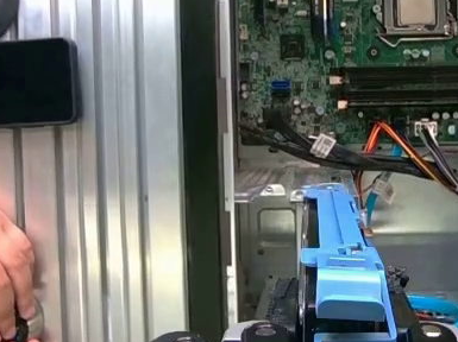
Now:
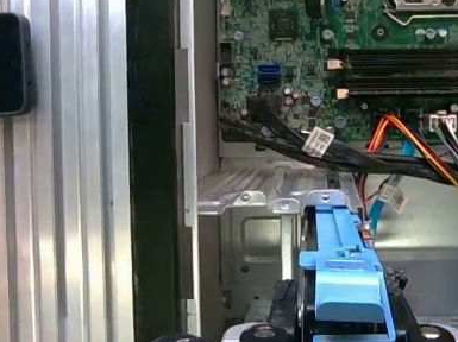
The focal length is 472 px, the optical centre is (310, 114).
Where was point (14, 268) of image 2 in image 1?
[64, 254]
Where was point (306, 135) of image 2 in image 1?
[313, 140]
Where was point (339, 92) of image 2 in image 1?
[340, 103]
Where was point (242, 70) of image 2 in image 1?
[257, 85]
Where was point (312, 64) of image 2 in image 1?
[316, 79]
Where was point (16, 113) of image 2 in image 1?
[64, 122]
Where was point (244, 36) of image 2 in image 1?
[259, 56]
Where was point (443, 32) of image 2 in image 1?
[426, 52]
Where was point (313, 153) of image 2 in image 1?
[318, 155]
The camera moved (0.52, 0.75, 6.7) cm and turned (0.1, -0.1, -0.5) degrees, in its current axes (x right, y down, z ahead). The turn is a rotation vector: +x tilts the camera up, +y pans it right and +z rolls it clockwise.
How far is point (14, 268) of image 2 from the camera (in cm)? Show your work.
Same point in image 1: (64, 254)
Lens distortion: small
Without the rotation = (64, 254) rotated by (-0.1, 0.1, 0.5) degrees = (64, 253)
Disparity in x = 64 - 14 = 50 px
Pixels from centre = 64 - 310 = -246 px
Depth = (focal length · move right - pixels from centre · move ahead) / disparity = (472 · 0.52 - (-246) · 6.7) / 50 = (245.44 - (-1648.2)) / 50 = 1893.64 / 50 = 37.9 cm
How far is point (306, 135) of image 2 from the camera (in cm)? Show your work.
Same point in image 1: (313, 140)
Lens distortion: small
Without the rotation = (313, 140) rotated by (-0.1, 0.1, 0.5) degrees = (314, 141)
Disparity in x = 314 - 306 = 8 px, too small to triangulate
Depth ≈ 28.6 cm
